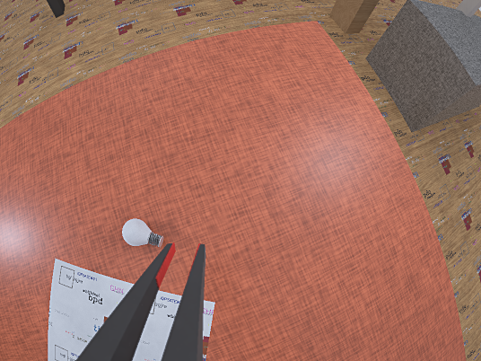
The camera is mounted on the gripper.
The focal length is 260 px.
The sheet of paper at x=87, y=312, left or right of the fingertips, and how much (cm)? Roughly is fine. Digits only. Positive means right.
-17

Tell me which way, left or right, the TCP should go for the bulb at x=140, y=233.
left

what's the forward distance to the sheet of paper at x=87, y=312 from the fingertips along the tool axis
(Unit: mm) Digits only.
90

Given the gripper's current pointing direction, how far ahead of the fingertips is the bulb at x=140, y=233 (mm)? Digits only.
127

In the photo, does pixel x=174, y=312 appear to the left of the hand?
yep

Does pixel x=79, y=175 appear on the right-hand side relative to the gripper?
nope

